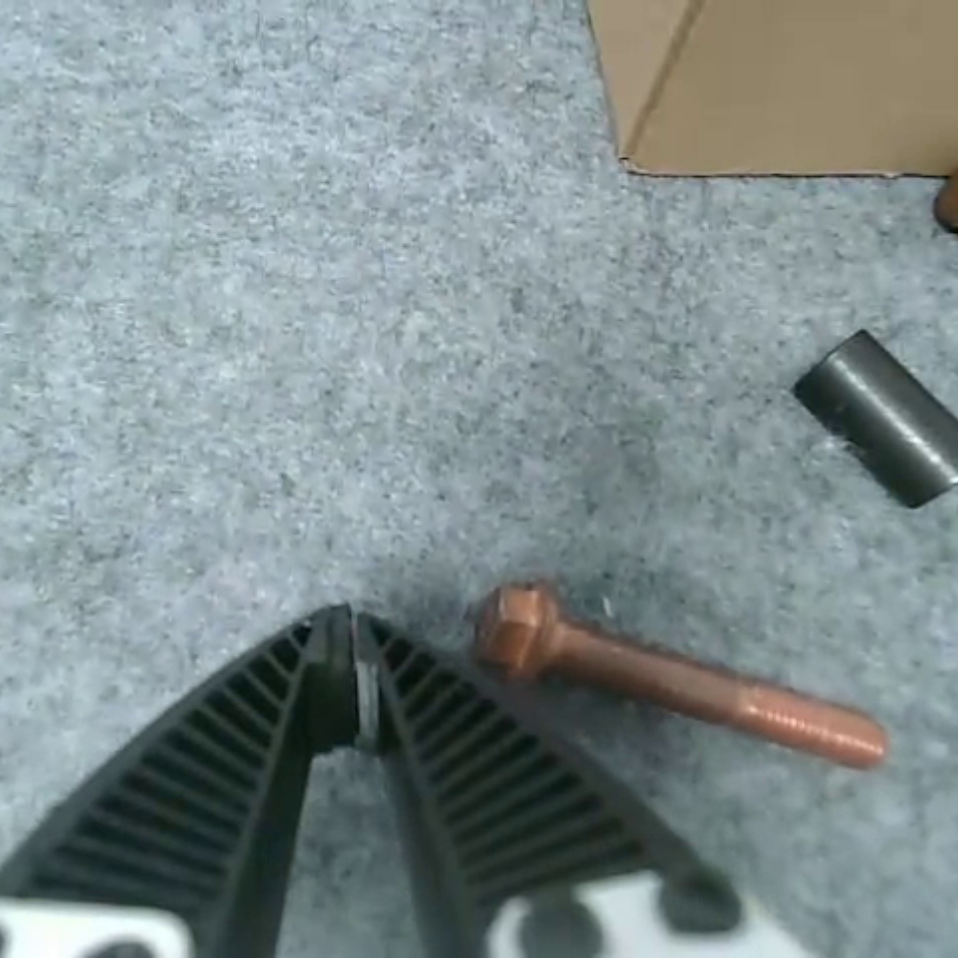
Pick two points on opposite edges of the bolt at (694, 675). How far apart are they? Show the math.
Real span ≈ 7.4 cm
Edge pixels: (480, 620), (878, 723)
Span in pixels = sqrt((878 - 480)^2 + (723 - 620)^2) = 411 px
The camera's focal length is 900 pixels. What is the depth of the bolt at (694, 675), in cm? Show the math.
Distance from the camera = focal length * real span / span in pixels = 900 * 7.4 / 411 = 16.2 cm
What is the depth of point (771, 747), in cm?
16.5
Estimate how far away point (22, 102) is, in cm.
19.8
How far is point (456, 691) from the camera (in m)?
0.107
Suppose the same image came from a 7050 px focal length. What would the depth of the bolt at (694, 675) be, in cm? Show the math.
Distance from the camera = focal length * real span / span in pixels = 7050 * 7.4 / 411 = 126.9 cm
